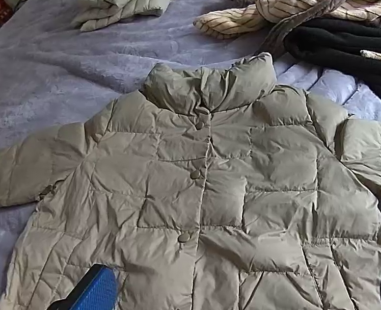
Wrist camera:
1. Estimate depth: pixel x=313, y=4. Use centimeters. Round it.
77
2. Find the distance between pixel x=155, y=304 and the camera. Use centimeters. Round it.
38
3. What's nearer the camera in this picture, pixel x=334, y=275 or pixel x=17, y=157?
pixel x=334, y=275
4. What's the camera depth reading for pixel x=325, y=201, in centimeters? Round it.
44
